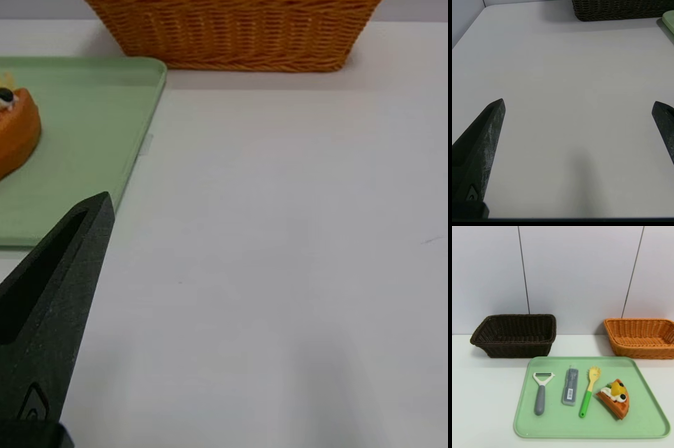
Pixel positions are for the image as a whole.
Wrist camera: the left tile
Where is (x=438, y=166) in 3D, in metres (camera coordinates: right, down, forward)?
(0.158, -0.042, 0.328)

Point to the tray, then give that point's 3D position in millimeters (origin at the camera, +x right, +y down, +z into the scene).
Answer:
[87, 147], at (-106, -60, 359)

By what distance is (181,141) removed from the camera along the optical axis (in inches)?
14.29

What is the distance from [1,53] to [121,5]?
0.627ft

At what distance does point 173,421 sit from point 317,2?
1.145 feet

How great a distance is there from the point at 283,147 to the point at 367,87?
0.448 ft

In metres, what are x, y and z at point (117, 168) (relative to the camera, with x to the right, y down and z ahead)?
(-0.077, -0.040, 0.337)

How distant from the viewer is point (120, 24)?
0.427 metres

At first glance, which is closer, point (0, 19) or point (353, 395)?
point (353, 395)

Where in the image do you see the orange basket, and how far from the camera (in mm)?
(235, 18), 407 mm

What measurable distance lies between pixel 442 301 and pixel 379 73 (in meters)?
0.293

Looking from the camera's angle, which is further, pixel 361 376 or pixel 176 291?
pixel 176 291

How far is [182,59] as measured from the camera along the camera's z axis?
45.9 centimetres

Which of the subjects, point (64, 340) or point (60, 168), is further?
point (60, 168)

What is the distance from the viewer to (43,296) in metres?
0.084

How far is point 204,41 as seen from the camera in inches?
17.05

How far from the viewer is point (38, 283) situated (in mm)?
91

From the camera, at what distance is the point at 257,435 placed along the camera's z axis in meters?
0.189

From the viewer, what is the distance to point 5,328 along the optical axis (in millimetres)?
82
